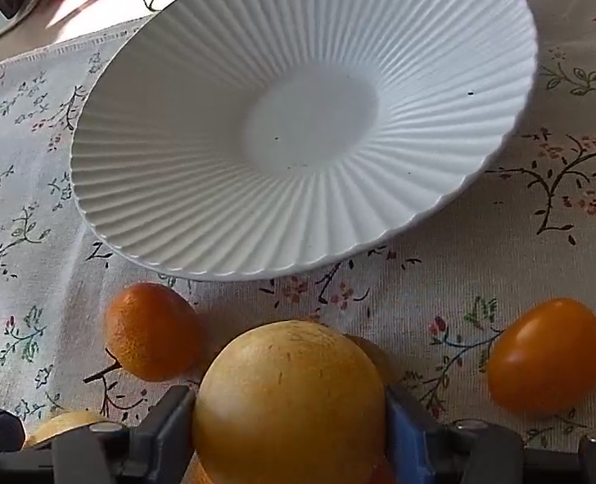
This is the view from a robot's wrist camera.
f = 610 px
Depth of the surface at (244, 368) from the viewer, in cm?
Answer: 12.5 cm
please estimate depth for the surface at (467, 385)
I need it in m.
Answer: 0.186 m
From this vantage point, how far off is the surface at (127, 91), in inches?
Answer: 11.4 in
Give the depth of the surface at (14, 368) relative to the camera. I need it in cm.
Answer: 25.3 cm
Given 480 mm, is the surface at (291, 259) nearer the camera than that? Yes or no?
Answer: yes
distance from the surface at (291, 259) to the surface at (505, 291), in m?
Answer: 0.073 m
